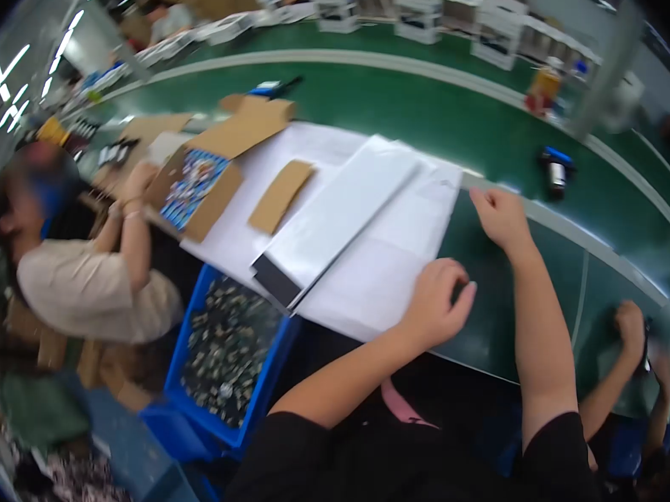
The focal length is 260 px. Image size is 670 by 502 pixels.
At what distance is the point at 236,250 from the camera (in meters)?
0.474

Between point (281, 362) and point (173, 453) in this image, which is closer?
point (281, 362)

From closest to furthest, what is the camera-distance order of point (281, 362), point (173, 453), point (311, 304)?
point (311, 304), point (281, 362), point (173, 453)

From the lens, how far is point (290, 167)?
50.1 cm

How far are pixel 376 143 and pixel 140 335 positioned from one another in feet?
2.780

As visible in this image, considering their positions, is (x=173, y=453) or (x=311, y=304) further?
(x=173, y=453)

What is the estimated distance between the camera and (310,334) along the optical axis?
647mm

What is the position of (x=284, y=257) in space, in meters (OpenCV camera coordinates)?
(-0.085, 0.011, 0.435)

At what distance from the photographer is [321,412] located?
0.985 ft

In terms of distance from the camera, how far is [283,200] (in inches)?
18.69

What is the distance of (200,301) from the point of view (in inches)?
23.74

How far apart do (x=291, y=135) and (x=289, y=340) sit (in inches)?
18.63

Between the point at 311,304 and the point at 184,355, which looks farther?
the point at 184,355

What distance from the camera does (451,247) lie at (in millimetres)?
413

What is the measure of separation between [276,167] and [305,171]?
8.1cm

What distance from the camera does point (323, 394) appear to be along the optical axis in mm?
309

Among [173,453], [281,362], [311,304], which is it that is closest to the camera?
[311,304]

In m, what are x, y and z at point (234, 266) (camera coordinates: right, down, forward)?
(-0.188, 0.029, 0.464)

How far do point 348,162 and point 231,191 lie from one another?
349 mm

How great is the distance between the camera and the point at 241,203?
509 mm

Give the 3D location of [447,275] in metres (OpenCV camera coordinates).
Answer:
(0.155, 0.033, 0.333)

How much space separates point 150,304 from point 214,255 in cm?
36.2

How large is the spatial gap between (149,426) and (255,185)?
1.123m
